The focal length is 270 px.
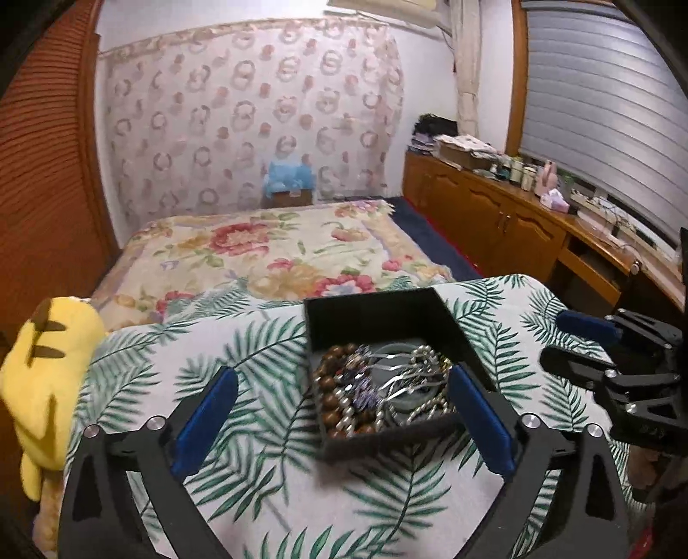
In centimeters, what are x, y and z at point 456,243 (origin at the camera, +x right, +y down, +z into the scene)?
(77.3, -33.8, 168.0)

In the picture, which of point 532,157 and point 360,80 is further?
point 360,80

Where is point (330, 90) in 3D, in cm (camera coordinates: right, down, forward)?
(-9.3, -148.0, 151.6)

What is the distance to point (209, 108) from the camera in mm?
1326

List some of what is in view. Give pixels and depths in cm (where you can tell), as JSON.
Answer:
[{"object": "yellow plush toy", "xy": [47, 366]}, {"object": "bed", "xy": [267, 254], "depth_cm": 94.0}, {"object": "black box", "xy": [379, 310], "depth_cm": 24.5}, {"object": "palm-leaf cloth", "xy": [267, 430], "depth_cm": 18.5}]

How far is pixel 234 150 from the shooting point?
1.587 metres

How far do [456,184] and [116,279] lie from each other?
6.262 ft

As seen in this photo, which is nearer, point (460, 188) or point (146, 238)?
point (146, 238)

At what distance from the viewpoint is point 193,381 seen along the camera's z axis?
212 millimetres

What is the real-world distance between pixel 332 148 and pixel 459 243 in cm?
117.4

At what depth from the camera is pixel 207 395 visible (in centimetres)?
8.4

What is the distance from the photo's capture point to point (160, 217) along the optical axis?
5.370 ft

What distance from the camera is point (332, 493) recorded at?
14.9cm

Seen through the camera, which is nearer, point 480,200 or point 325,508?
point 325,508

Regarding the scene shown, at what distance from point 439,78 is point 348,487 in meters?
2.563

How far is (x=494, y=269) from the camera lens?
1382 millimetres

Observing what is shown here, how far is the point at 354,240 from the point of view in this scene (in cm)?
105.8

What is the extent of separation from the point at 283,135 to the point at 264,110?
24.7cm
